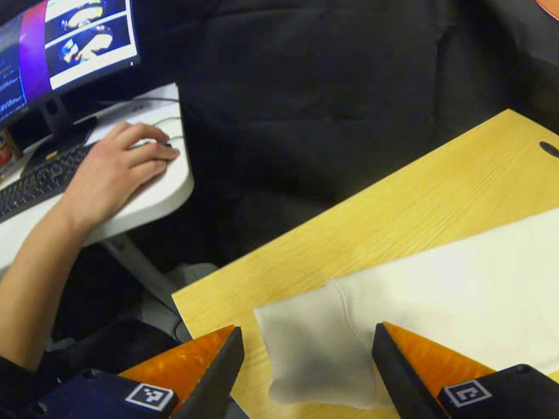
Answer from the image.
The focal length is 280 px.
**Is the white side desk near 152,196 farther from the camera than the spot at pixel 512,302? (yes/no)**
yes

**how far away is the spot at pixel 483,49 from the camera in this shot
Give it in cm. Number only.**
39.8

**how far the white side desk near 152,196 from the cuff near 313,356
Give it in cm. Number only.**
23.0

